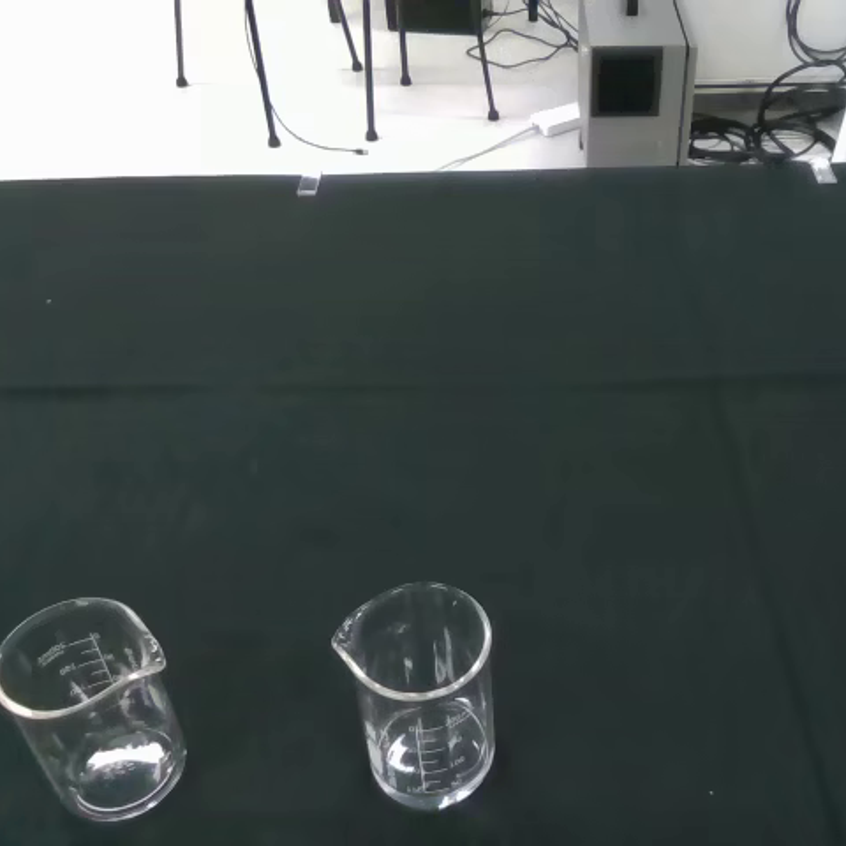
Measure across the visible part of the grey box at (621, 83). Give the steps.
Physical size ≈ 24.0 cm
Edges: (580, 83), (693, 83)
Size in the image = 693 - 580 = 113 px
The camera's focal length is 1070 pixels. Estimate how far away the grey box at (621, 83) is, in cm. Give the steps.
Distance from the camera = focal length * physical size / size in the image = 1070 * 24.0 / 113 = 227.3 cm
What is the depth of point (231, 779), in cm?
55.1
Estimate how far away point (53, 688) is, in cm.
52.4
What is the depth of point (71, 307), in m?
0.87
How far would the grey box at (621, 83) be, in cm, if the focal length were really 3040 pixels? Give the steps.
Distance from the camera = focal length * physical size / size in the image = 3040 * 24.0 / 113 = 645.7 cm
